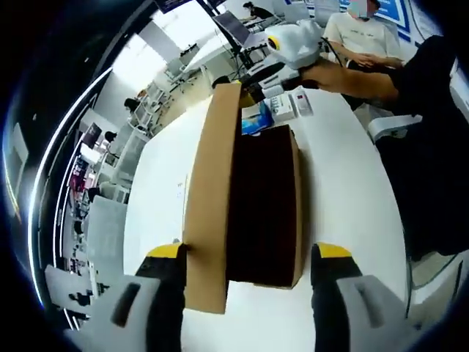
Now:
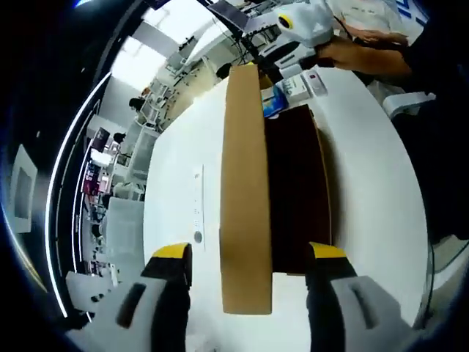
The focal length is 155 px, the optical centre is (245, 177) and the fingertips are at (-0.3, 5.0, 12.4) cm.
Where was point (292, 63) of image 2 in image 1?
[274, 84]
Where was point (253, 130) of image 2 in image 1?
[223, 144]
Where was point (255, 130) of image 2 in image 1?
[225, 143]
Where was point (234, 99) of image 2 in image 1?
[214, 114]
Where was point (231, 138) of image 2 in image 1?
[203, 150]
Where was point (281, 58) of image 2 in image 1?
[266, 78]
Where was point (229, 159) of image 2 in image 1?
[199, 168]
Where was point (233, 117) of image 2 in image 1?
[209, 131]
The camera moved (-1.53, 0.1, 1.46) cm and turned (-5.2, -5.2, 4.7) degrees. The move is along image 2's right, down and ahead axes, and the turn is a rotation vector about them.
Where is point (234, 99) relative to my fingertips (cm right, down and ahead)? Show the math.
In image 1: (214, 114)
Lens distortion: too large to triangulate
Depth by eye: about 16.2 cm
Right of the camera: about -1.2 cm
Down from the camera: about -9.0 cm
From the fingertips = (right, down, depth) - fingertips = (-1.2, -9.0, 16.2) - (-0.3, 5.0, 12.4) = (-0.9, -14.0, 3.8) cm
Is that point where the fingertips would close? no
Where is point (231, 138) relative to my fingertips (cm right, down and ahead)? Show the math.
In image 1: (203, 150)
Lens distortion: too large to triangulate
Depth by eye: about 13.8 cm
Right of the camera = (x - centre x) * depth / focal length = (231 - 245) * 13.8 / 155 = -1.2 cm
Down from the camera = (y - centre y) * depth / focal length = (138 - 177) * 13.8 / 155 = -3.5 cm
From the fingertips = (right, down, depth) - fingertips = (-1.2, -3.5, 13.8) - (-0.3, 5.0, 12.4) = (-0.9, -8.5, 1.4) cm
Is that point where the fingertips would close? no
